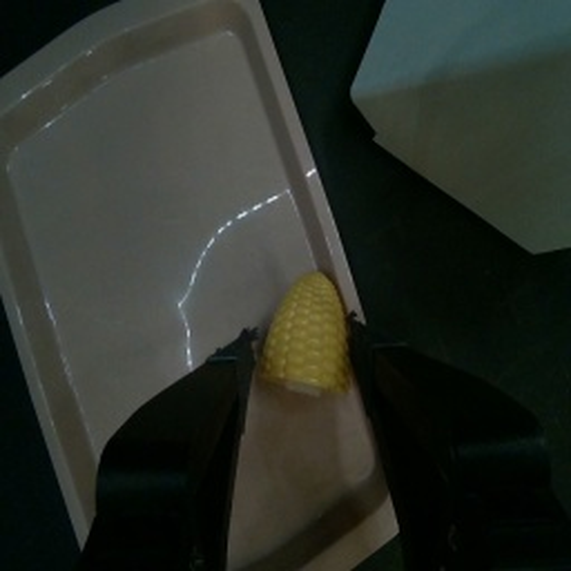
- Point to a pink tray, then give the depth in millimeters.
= <159, 271>, 154 mm
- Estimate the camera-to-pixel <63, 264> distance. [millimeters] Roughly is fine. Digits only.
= 154
